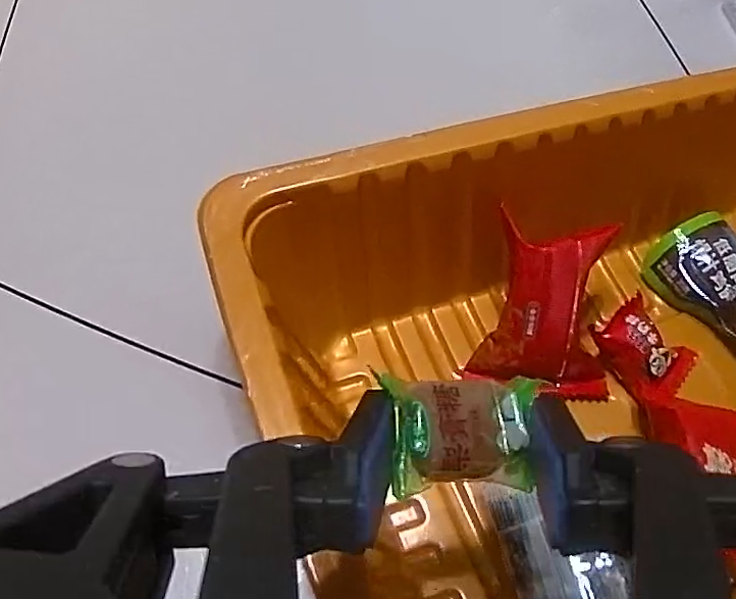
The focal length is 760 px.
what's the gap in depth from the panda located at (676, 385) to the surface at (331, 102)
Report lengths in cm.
8.7
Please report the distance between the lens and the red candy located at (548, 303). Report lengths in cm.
24.2
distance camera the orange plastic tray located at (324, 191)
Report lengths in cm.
23.1
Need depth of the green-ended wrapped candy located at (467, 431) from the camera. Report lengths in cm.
14.5
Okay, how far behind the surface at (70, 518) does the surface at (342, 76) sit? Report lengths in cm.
26.3
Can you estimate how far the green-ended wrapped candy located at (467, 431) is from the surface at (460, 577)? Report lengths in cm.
10.5
